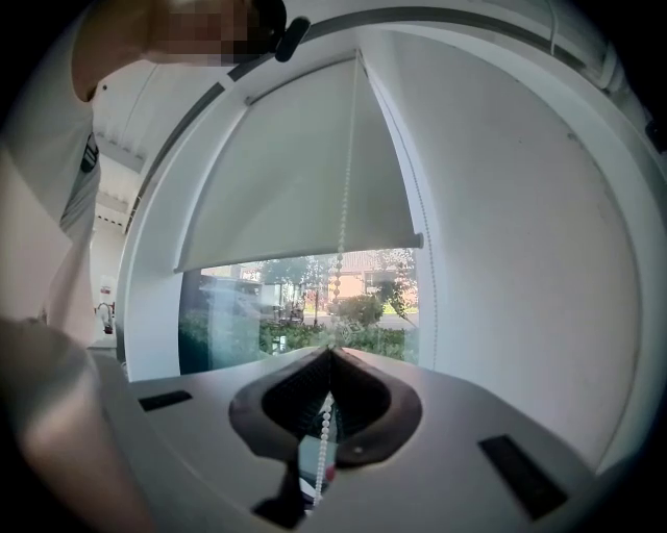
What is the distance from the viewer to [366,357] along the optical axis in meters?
0.089

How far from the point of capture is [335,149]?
293 mm

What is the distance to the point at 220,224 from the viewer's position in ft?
1.254

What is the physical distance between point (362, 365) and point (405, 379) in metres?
0.025

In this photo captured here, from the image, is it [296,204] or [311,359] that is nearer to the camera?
[311,359]

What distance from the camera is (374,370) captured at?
0.075 meters

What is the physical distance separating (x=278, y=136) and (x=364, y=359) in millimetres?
595

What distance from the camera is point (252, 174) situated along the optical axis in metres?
0.384

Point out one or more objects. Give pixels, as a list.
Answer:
- bead chain (340,244)

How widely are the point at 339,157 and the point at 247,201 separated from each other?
0.254 m

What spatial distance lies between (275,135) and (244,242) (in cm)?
37.5

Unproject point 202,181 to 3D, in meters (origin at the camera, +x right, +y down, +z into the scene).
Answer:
(-0.560, -0.374, 0.507)

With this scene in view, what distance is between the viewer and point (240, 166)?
0.423 metres

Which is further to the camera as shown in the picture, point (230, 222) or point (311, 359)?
point (230, 222)

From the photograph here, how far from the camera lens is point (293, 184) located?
0.313m

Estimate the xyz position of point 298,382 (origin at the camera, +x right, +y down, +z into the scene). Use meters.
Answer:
(-0.019, 0.061, 0.073)

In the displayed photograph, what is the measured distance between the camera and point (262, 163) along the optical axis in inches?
15.06
